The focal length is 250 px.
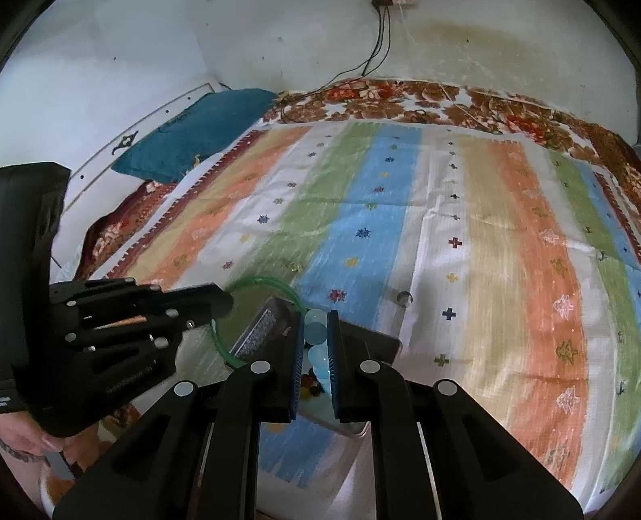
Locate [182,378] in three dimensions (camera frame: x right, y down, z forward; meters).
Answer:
(-0.177, 0.153, 0.257)

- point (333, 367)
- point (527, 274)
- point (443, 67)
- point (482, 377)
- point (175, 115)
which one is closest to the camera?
point (333, 367)

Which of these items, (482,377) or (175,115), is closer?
(482,377)

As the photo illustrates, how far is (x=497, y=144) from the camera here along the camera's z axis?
0.491 m

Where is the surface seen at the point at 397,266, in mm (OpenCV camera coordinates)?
(104, 8, 322)

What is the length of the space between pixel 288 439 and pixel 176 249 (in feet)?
1.362

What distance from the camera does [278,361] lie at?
82 millimetres

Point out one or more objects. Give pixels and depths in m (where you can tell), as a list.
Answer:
- light blue bead bracelet (316,354)
- open box (259,324): 0.244 m
- striped bedspread (461,240): 0.321 m
- teal pillow (199,131): 0.713 m

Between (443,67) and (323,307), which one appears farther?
(443,67)

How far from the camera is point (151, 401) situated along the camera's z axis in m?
0.233

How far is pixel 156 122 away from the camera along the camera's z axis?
0.793 meters

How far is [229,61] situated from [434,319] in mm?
1375

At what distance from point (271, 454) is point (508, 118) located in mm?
980

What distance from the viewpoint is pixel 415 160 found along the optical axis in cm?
48.1

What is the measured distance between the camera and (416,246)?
0.334m

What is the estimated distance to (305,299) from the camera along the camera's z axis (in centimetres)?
31.9

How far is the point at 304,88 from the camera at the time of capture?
3.004 ft

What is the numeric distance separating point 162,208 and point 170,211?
5.8 centimetres
